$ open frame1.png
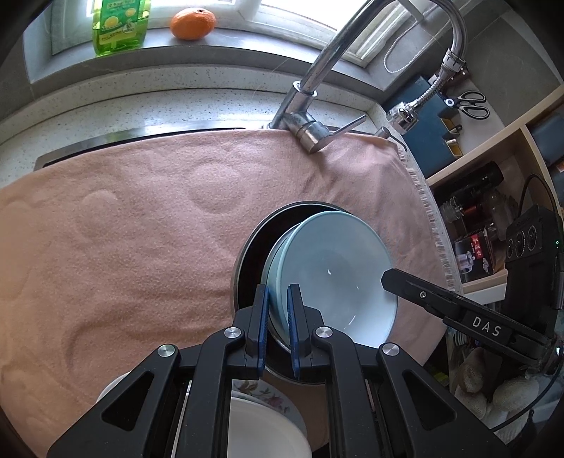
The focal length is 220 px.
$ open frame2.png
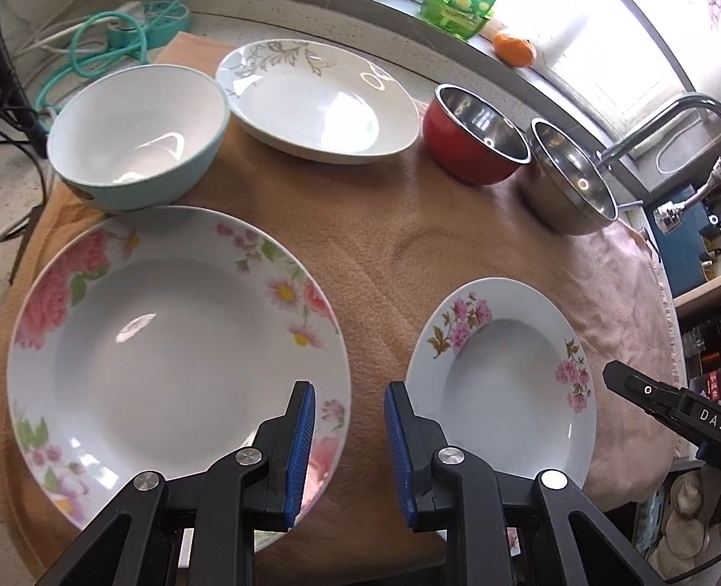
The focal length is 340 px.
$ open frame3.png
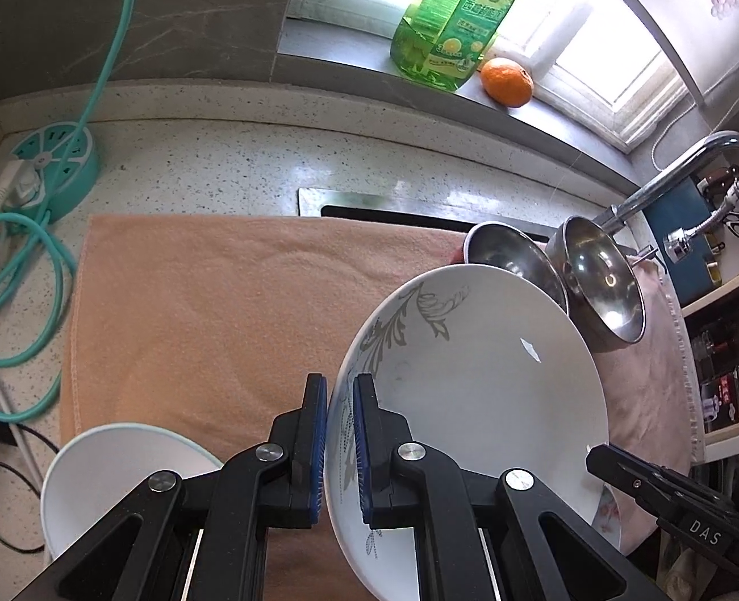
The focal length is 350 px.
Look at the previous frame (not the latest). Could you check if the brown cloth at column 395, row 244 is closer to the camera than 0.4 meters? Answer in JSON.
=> {"answer": true}
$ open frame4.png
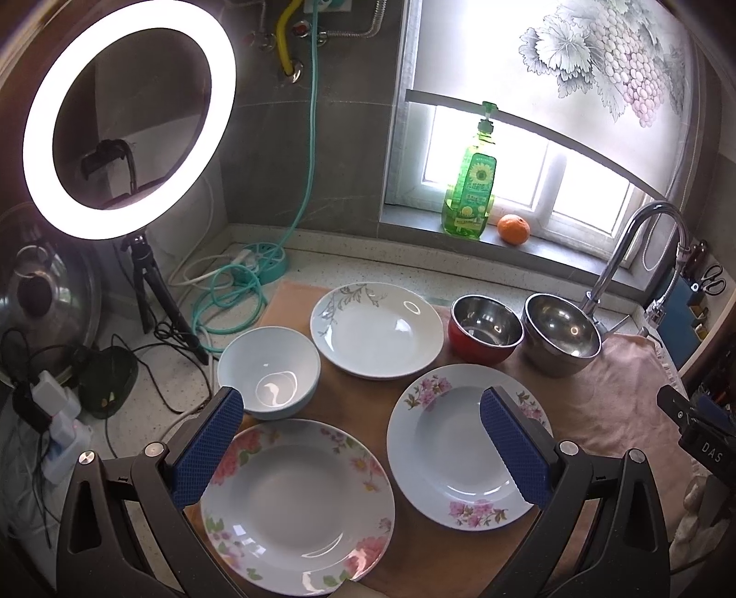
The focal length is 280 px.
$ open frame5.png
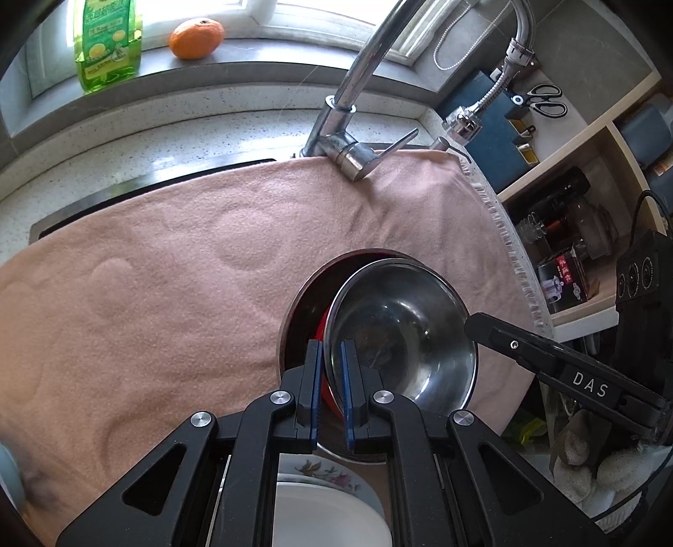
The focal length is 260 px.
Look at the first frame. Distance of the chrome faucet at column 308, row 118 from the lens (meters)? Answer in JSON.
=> {"answer_m": 0.267}
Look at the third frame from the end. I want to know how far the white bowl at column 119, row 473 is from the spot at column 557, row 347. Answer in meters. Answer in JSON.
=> {"answer_m": 0.248}
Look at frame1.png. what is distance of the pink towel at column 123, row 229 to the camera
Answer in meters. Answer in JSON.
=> {"answer_m": 0.167}
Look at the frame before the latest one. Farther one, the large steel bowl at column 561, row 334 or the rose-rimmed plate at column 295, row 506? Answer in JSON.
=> {"answer": "large steel bowl"}
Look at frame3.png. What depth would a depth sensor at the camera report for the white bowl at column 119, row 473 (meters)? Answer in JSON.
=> {"answer_m": 0.121}
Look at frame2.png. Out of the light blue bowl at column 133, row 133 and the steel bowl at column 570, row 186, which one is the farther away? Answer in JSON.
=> {"answer": "steel bowl"}
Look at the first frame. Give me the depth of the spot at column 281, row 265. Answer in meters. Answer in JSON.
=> {"answer_m": 0.120}
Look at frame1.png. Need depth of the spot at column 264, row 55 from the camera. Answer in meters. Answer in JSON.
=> {"answer_m": 0.293}
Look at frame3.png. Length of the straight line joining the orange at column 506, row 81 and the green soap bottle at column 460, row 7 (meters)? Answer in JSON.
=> {"answer_m": 0.145}
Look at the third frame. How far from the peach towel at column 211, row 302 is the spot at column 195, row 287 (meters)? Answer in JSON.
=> {"answer_m": 0.016}
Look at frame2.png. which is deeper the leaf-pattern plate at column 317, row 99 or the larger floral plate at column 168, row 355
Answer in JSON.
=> {"answer": "leaf-pattern plate"}
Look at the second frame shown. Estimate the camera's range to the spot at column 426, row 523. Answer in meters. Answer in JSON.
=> {"answer_m": 0.065}
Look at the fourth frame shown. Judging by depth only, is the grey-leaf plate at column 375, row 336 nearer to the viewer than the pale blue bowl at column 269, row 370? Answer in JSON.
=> {"answer": false}
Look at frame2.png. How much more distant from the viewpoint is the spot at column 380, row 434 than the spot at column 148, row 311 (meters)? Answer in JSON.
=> {"answer_m": 0.030}
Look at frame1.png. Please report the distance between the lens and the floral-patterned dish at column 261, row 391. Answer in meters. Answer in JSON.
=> {"answer_m": 0.149}
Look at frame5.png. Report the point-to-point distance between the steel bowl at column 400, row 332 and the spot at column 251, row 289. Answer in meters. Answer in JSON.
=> {"answer_m": 0.121}
